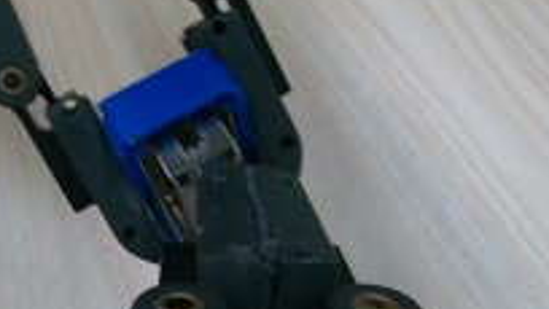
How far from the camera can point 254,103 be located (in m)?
0.123

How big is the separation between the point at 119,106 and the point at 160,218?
0.026 m

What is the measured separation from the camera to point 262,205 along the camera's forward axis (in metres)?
0.084

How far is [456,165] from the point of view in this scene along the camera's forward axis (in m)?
0.245

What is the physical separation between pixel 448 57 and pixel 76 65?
17.2cm

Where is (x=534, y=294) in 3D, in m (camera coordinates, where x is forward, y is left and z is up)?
(0.219, -0.091, -0.050)

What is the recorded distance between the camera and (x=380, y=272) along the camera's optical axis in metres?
0.224

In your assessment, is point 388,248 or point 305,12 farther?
point 305,12

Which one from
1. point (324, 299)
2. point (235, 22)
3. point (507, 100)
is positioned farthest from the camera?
point (507, 100)

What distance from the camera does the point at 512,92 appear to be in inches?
10.22

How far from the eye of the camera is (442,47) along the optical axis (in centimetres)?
27.3

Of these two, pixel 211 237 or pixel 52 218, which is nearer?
pixel 211 237

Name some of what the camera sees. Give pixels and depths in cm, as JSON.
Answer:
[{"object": "blue cover", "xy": [170, 103], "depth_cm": 9.2}]

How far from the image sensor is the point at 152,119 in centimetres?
9.3

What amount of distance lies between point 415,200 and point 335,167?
3.4cm

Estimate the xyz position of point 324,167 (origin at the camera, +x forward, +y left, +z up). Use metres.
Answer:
(0.247, -0.020, -0.006)

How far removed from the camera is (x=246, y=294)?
0.241ft

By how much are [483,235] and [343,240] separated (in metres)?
0.051
